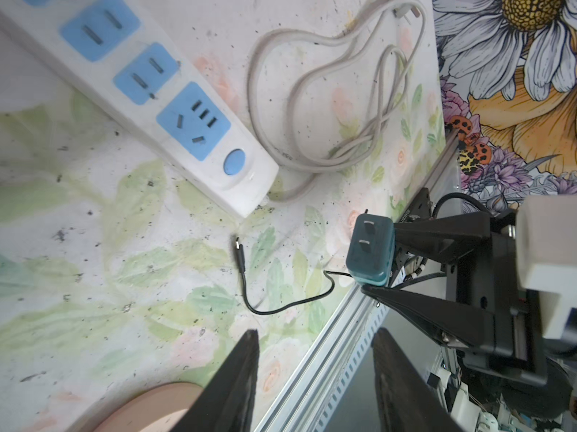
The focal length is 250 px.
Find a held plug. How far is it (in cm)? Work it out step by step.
Pixel: (368, 237)
Endpoints: (365, 283), (379, 216)
Apparent size = sqrt((379 - 365)^2 + (283 - 216)^2) = 68 px
True size ≈ 4.4 cm
Depth = focal length * true size / apparent size = 250 * 4.4 / 68 = 16.2 cm
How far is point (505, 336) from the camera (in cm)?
14.3
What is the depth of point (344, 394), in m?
0.374
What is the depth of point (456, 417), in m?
0.776
